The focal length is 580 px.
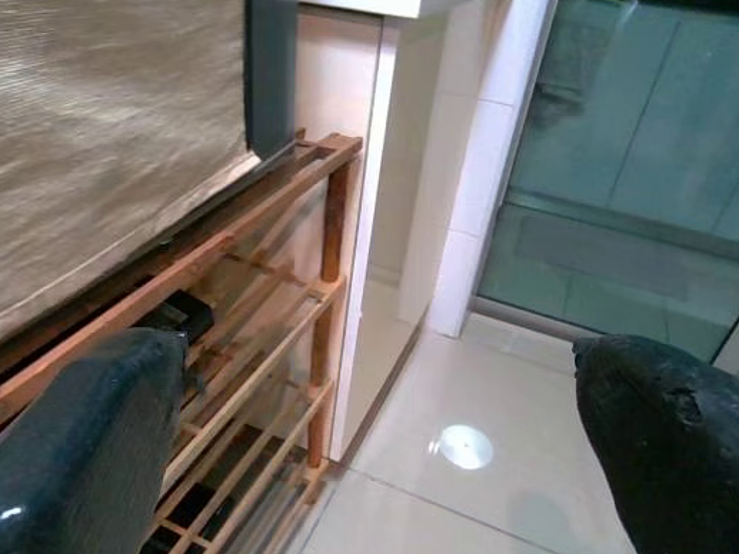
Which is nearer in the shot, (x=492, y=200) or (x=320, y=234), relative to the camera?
(x=320, y=234)

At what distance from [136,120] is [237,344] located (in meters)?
0.360

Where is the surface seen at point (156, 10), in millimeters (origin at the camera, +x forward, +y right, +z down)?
(308, -115, -144)

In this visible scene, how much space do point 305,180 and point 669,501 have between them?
0.473 metres

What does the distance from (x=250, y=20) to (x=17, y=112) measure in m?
0.200

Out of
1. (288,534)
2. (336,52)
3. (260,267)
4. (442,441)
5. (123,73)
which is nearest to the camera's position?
(123,73)

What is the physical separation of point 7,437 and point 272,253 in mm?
676

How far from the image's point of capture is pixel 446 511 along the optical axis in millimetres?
943

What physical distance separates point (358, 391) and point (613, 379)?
803 millimetres

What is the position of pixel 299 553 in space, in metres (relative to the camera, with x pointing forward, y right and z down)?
(0.860, -0.106, 0.423)

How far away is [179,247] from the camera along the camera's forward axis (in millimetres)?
399

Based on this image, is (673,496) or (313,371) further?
(313,371)

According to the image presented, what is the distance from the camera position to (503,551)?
89.9 cm

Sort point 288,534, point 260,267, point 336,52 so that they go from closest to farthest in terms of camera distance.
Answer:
point 336,52 → point 260,267 → point 288,534

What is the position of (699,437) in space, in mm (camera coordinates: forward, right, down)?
(70, 39, 19)

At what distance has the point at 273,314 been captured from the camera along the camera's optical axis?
682mm

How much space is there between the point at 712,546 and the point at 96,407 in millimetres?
74

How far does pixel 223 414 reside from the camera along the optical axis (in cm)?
51.7

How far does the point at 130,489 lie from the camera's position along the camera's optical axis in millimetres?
74

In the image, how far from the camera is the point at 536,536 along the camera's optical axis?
926mm

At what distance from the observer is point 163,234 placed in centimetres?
36.6

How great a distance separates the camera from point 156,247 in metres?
0.387

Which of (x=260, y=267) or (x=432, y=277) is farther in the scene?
(x=432, y=277)
